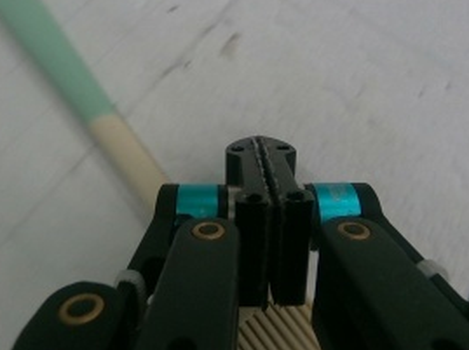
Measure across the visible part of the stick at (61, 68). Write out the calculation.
Physical size ~ 1.3 cm
Opposite edges: (48, 79), (80, 54)
Size in the image = sqrt((80 - 48)**2 + (79 - 54)**2) = 41 px
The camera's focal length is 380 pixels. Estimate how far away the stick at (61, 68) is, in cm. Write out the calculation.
Distance = focal length * physical size / size in the image = 380 * 1.3 / 41 = 12.0 cm
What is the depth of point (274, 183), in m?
0.082
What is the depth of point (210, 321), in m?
0.050
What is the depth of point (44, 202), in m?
0.109
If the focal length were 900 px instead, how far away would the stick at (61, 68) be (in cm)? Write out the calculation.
Distance = focal length * physical size / size in the image = 900 * 1.3 / 41 = 28.5 cm
